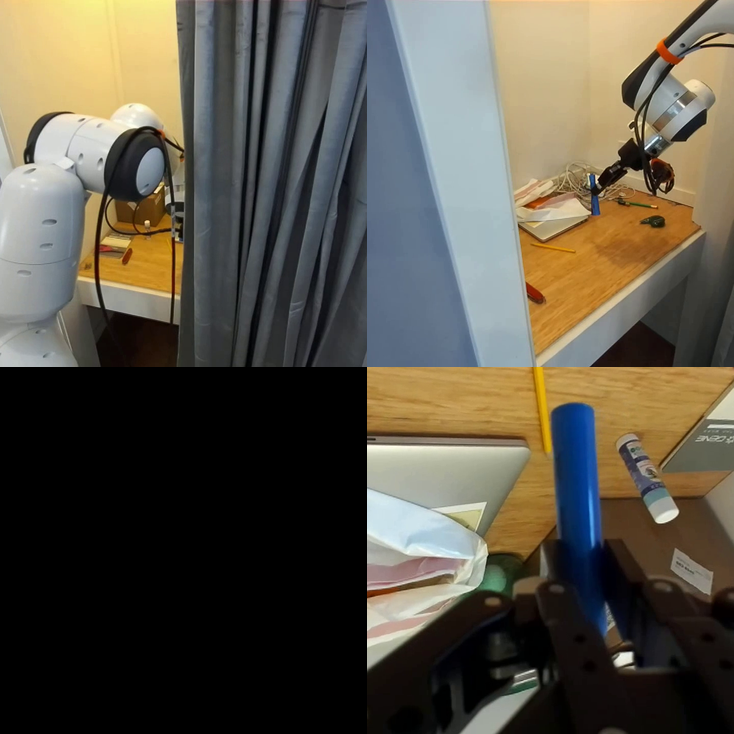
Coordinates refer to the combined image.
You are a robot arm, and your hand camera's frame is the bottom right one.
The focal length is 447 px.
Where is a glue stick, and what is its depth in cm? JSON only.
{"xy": [646, 478], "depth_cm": 42.3}
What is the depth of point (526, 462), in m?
0.413
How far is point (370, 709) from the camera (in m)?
0.083
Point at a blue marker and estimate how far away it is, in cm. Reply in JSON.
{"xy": [575, 471], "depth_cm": 16.1}
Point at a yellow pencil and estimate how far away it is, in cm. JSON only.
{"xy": [541, 389], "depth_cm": 34.7}
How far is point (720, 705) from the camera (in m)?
0.077
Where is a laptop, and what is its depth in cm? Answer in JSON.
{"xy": [426, 463], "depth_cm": 36.8}
